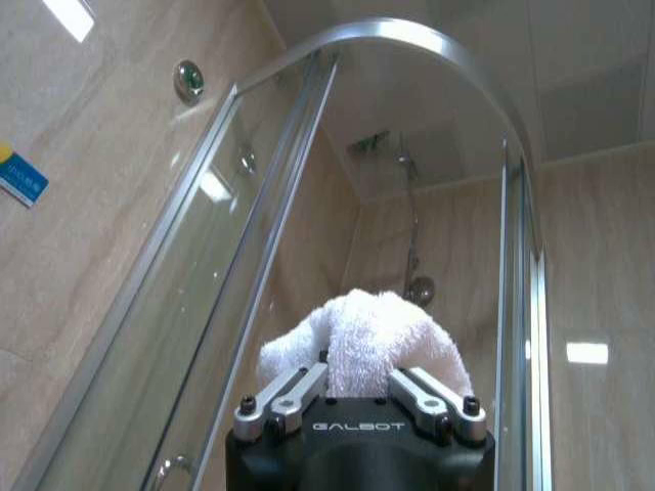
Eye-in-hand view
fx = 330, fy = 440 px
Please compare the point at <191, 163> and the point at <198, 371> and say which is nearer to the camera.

the point at <198, 371>

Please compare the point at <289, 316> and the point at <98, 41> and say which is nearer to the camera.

the point at <98, 41>

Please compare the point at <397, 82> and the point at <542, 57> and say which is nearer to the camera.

the point at <542, 57>

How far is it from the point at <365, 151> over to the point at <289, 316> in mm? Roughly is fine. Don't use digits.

seven hundred nine millimetres

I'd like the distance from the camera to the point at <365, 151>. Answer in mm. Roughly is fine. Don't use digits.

one thousand six hundred twenty-six millimetres

